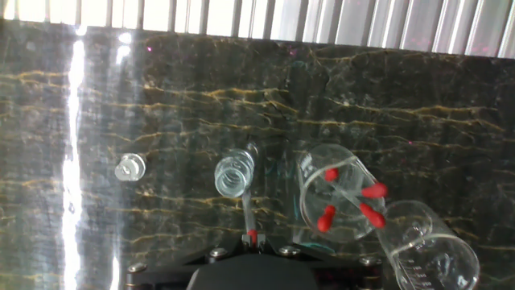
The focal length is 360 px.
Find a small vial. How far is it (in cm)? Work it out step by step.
Position in the image: (129, 170)
Endpoints: (130, 153), (130, 180)
Size in pixels = 180 − 153 = 27 px
Real size ≈ 3.7 cm
Distance = focal length × real size / size in pixels = 360 × 3.7 / 27 = 49.3 cm
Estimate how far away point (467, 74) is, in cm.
44.5
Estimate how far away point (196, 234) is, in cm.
51.7
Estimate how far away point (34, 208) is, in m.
0.52
